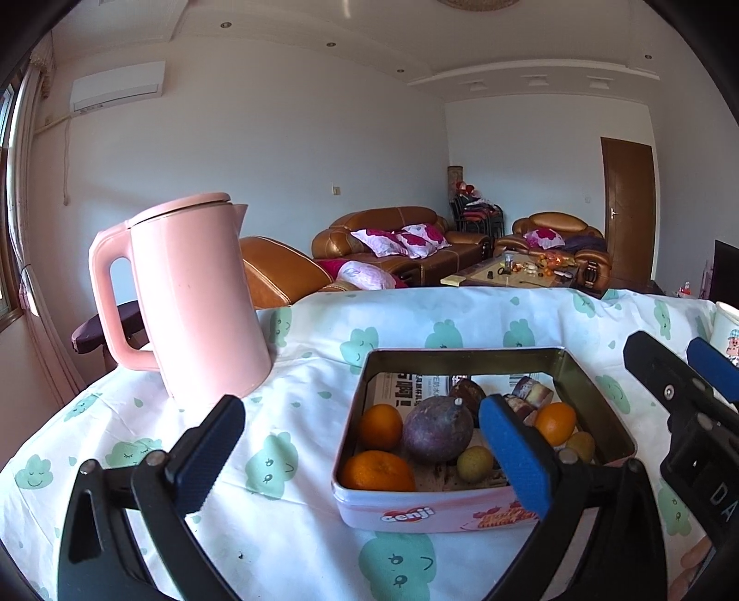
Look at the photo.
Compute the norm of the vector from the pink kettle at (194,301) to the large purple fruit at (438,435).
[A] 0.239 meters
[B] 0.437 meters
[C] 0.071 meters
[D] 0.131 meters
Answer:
A
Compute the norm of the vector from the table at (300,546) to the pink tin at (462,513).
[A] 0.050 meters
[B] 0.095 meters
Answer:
B
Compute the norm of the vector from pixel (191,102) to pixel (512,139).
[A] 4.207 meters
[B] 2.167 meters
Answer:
A
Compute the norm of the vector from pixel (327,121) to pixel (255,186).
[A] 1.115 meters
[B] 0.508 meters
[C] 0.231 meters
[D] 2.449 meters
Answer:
A
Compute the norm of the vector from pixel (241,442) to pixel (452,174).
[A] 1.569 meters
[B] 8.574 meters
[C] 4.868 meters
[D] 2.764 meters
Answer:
C
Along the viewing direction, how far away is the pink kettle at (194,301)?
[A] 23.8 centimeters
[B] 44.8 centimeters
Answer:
A
